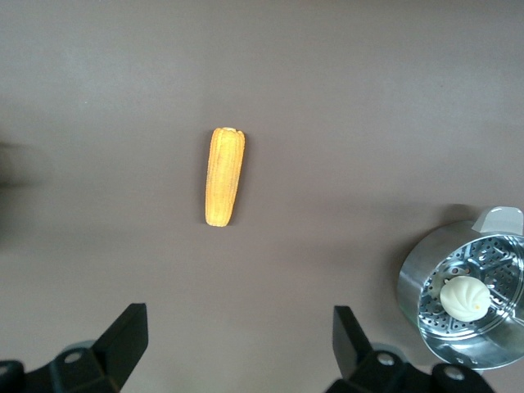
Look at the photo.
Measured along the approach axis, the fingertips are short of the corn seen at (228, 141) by 31.9 centimeters.
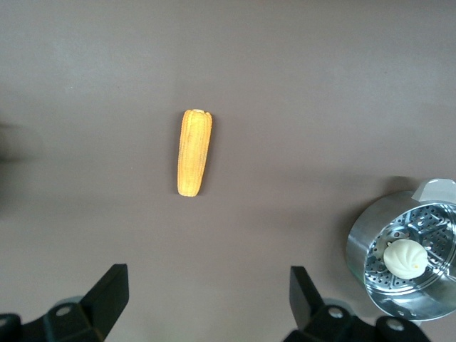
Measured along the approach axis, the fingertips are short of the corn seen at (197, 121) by 31.3 centimeters.
